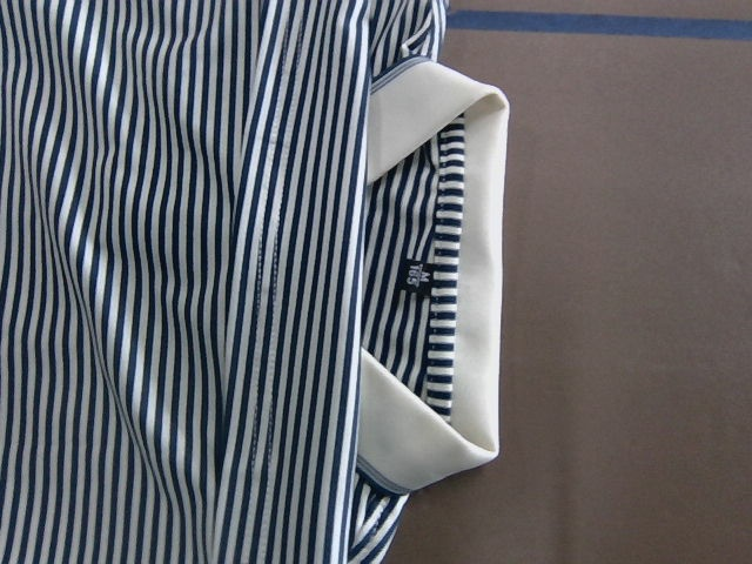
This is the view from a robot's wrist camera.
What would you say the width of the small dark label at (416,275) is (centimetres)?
1.4 cm
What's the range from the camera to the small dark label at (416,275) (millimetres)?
233 mm
